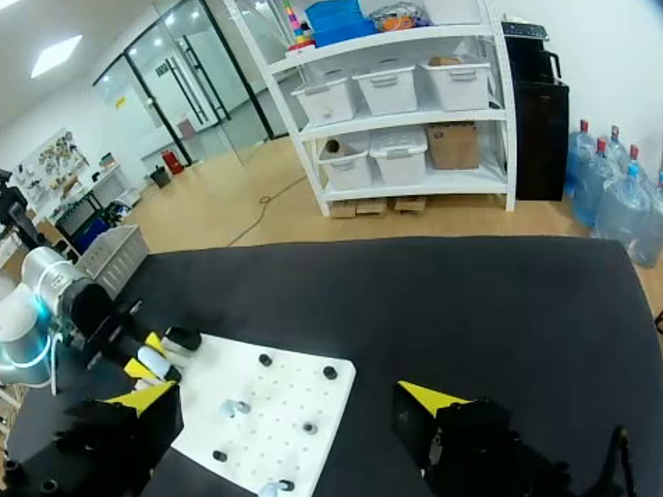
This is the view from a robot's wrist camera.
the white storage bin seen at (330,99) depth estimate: 1255 mm
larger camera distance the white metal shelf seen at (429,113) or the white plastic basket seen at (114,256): The white metal shelf
